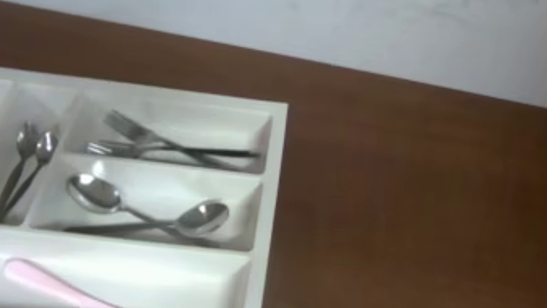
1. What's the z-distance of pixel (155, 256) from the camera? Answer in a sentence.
I'd say 58.7 centimetres.
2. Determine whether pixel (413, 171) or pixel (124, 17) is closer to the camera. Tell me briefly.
Closer: pixel (413, 171)
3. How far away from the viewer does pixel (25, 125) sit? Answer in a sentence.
I'd estimate 69.6 centimetres.
